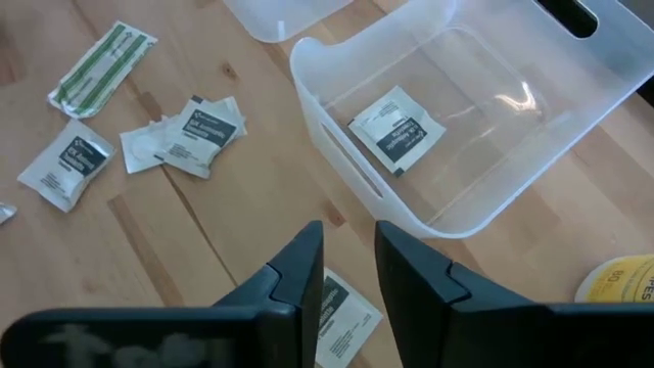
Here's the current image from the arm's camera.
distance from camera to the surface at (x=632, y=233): 249 millimetres
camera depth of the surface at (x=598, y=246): 244 millimetres
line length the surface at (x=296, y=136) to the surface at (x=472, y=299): 213 millimetres
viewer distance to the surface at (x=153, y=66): 270 millimetres
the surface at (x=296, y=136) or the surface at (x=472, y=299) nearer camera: The surface at (x=472, y=299)
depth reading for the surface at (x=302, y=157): 254 millimetres
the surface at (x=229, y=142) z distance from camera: 253 millimetres
